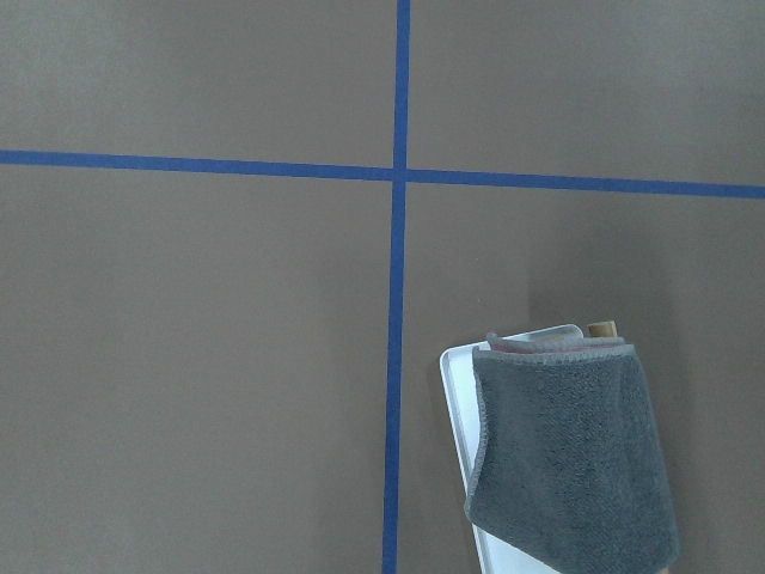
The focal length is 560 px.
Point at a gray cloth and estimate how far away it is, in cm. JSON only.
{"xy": [569, 484], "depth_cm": 26.6}
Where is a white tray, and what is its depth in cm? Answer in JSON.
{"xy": [493, 556], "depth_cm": 38.5}
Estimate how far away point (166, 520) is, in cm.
37.6
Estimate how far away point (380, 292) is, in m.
0.40
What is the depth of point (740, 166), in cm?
42.8
